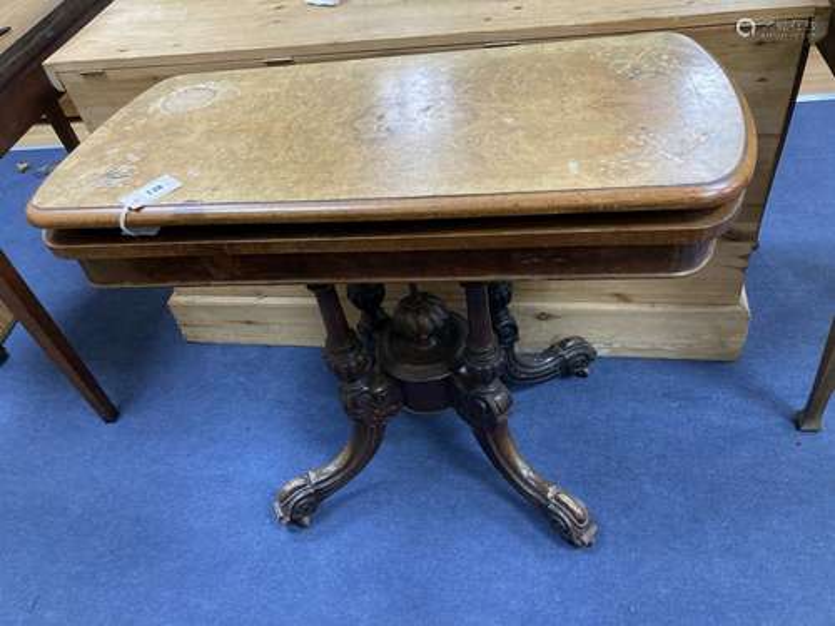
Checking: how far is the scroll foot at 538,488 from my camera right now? Close to 158 centimeters.
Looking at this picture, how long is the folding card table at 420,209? Estimated 89 centimeters.
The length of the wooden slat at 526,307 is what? About 109 centimeters, I think.
